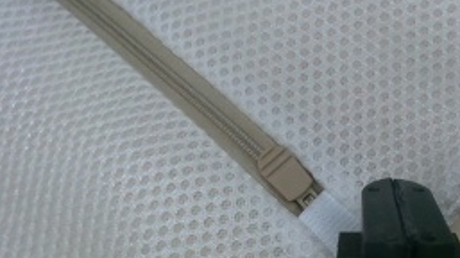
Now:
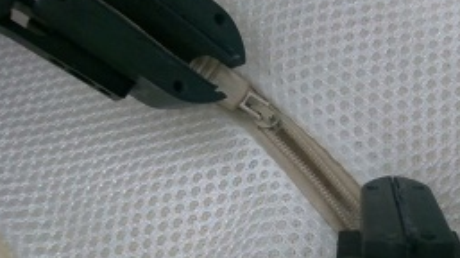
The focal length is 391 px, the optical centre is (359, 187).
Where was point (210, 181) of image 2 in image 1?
[120, 155]
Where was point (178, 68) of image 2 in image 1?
moved
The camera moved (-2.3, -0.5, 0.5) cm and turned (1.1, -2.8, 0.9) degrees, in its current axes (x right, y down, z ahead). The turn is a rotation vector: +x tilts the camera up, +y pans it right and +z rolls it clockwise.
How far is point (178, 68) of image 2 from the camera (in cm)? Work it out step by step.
In image 1: it moved, so can't triangulate
Depth by eye ≈ 9.3 cm
